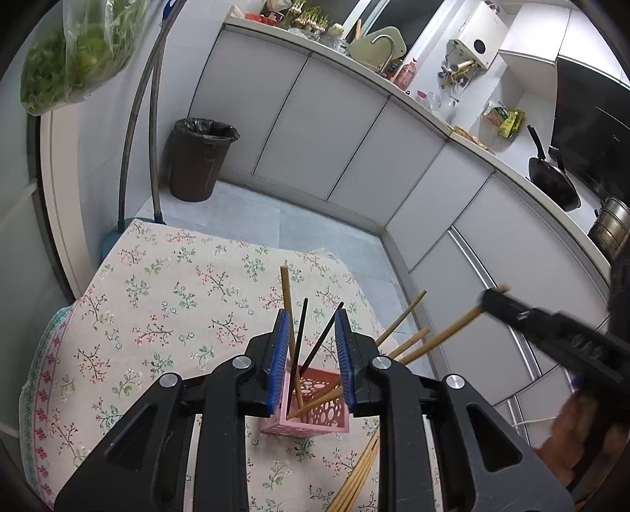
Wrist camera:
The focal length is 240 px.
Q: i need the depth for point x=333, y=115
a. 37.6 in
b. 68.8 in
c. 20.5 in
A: a.
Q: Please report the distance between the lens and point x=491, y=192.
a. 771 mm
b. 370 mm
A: a.
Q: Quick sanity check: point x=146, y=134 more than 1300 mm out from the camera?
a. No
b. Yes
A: a.
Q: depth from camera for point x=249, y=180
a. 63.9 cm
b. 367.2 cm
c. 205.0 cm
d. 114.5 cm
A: d.
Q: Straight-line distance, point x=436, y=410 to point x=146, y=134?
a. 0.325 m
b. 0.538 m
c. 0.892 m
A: c.
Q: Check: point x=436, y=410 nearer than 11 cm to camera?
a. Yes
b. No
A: a.
